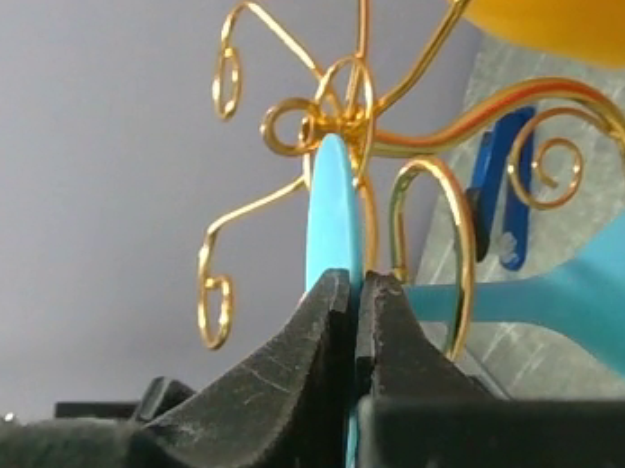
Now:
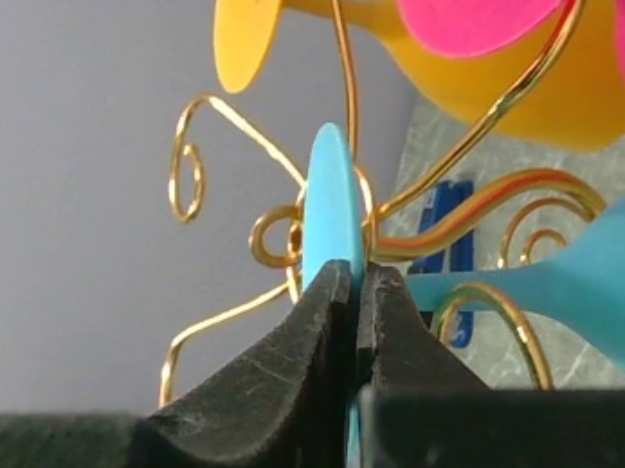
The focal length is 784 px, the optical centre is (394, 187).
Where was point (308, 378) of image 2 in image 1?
on the gripper
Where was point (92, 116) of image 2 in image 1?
[171, 32]
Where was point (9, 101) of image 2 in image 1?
[95, 16]
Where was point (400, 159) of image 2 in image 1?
[469, 84]
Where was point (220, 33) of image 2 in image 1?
out of view
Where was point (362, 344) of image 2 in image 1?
on the gripper
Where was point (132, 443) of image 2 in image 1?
on the gripper
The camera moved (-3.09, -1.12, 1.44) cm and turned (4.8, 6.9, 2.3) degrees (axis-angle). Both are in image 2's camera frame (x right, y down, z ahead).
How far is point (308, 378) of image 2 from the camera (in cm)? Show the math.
Same point in image 1: it moves with the camera, so can't triangulate
Depth ≈ 9.0 cm
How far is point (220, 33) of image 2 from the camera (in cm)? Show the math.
Same point in image 1: out of view, so can't triangulate
Depth ≈ 30.5 cm
